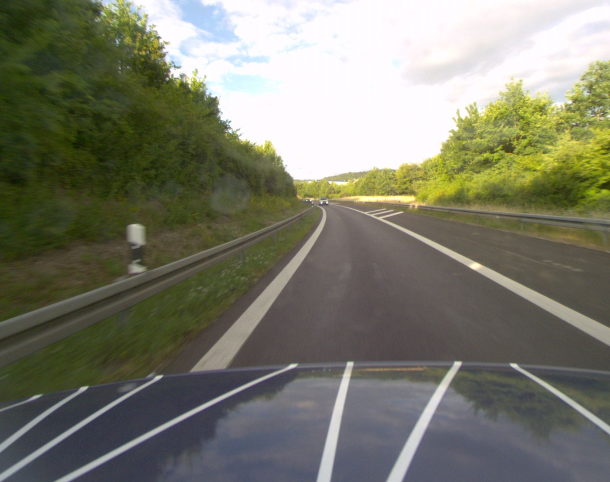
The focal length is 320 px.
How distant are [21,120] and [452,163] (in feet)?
108

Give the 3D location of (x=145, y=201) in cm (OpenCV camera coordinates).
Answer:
(-511, -138, 1128)

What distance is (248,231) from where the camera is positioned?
50.4 ft

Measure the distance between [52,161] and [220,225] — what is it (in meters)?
6.97

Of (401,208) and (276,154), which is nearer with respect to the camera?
(401,208)

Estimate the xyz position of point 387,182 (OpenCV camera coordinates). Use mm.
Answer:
(20481, -14454, 75026)

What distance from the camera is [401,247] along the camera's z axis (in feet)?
33.2

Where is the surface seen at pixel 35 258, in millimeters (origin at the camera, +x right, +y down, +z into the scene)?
(-4568, 243, 6341)

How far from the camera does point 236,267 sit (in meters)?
7.58

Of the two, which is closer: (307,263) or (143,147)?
(307,263)

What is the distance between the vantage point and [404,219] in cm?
2158

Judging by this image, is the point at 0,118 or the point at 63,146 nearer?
the point at 0,118

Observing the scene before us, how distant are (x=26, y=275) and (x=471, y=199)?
23.9 meters

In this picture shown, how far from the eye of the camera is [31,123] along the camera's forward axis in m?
7.18

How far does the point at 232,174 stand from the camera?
72.2 ft

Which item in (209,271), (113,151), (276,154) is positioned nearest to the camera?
(209,271)

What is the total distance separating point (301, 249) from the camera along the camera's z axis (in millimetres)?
11234

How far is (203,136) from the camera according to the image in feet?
49.2

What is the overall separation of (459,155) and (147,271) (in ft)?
104

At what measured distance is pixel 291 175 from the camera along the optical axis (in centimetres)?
5504

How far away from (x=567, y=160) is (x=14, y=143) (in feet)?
71.0

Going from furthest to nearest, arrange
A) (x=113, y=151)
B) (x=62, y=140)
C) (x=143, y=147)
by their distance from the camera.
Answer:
1. (x=143, y=147)
2. (x=113, y=151)
3. (x=62, y=140)

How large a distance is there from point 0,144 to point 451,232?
13651 mm
